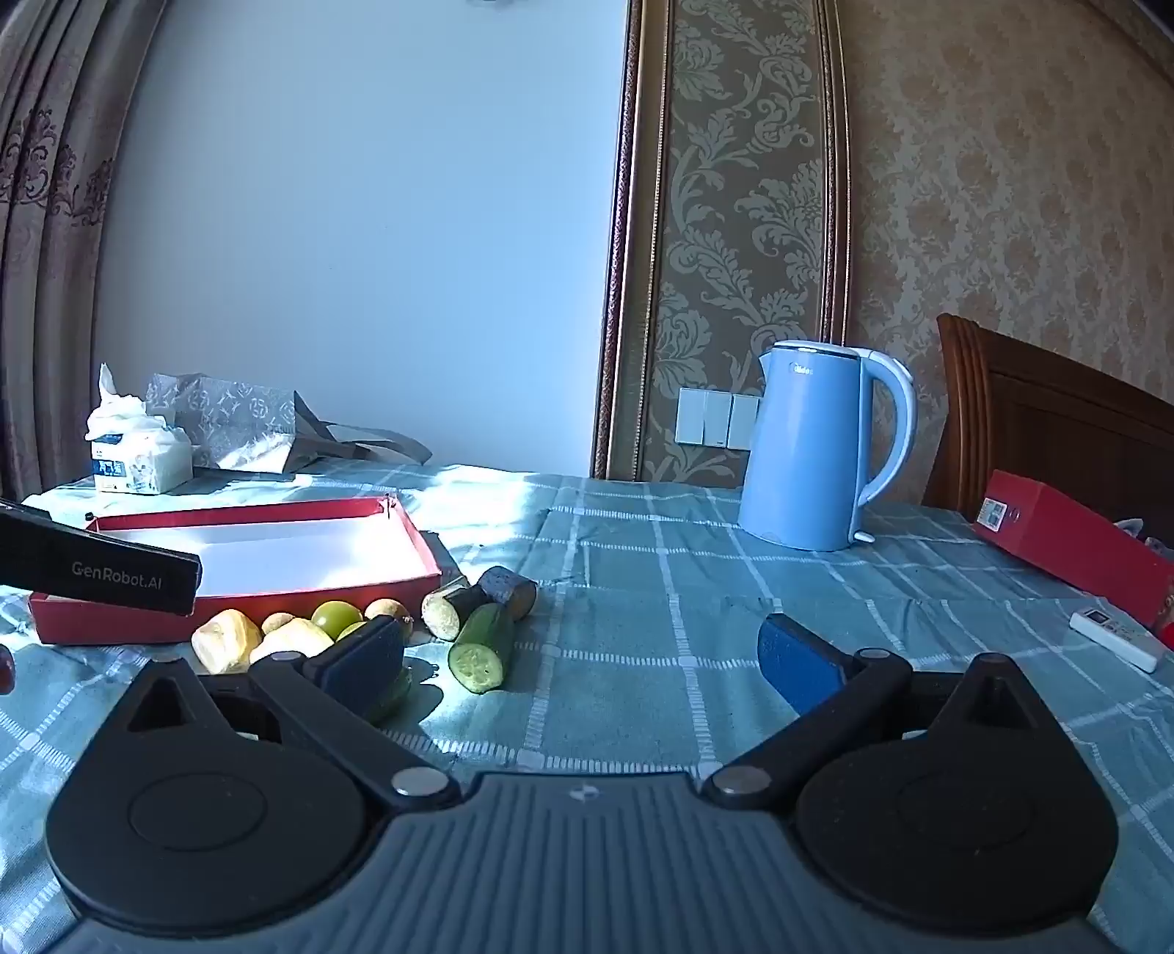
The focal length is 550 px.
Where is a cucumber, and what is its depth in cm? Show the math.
Position in the image: (478, 657)
Endpoints: (459, 634), (508, 661)
Span in the image = √((508 − 459)² + (661 − 634)²) = 56 px
Actual span ≈ 3.2 cm
Depth = focal length × actual span ÷ span in the image = 550 × 3.2 ÷ 56 = 31.4 cm
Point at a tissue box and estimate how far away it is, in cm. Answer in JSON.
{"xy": [132, 461], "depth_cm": 53.1}
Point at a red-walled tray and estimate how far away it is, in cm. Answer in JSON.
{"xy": [303, 555], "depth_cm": 44.3}
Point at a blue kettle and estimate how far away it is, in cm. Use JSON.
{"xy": [805, 492], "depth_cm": 58.0}
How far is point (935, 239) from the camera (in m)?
0.834
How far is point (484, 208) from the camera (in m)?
0.871
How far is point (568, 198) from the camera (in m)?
0.858
